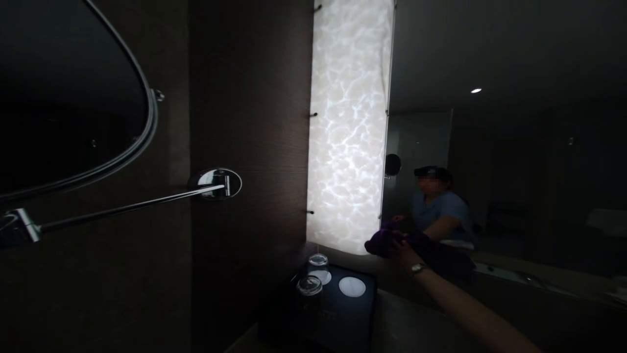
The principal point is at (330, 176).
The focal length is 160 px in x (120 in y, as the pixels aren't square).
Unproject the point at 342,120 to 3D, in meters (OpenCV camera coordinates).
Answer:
(0.041, -0.245, 0.514)

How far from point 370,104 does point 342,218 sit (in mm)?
498

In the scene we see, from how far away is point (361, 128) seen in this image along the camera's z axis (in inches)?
19.30

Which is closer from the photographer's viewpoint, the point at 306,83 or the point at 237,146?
the point at 237,146

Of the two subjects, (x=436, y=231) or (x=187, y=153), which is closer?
(x=187, y=153)

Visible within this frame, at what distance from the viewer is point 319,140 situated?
561mm

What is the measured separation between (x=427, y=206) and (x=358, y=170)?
0.804 m

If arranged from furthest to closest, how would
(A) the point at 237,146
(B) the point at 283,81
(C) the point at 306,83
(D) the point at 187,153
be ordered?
1. (C) the point at 306,83
2. (B) the point at 283,81
3. (A) the point at 237,146
4. (D) the point at 187,153

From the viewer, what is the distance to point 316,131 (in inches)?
22.19

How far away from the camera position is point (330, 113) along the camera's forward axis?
0.536 metres

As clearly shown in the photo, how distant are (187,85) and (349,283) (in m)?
0.794

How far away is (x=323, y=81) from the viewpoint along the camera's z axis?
21.47 inches

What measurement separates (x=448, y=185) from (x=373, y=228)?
28.64 inches

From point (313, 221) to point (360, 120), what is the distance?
499 millimetres

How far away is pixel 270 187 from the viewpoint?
0.433 metres

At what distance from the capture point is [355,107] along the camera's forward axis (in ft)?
1.618

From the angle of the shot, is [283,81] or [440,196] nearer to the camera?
[283,81]

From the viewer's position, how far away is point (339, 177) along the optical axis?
53.0cm

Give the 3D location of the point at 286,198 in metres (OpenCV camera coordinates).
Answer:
(-0.139, 0.095, 0.494)

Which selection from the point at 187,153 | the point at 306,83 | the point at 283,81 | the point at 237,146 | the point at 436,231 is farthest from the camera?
the point at 436,231

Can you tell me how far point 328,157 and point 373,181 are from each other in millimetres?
187

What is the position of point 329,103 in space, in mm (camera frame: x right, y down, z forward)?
(-3, -332, 536)

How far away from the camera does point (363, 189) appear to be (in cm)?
49.5
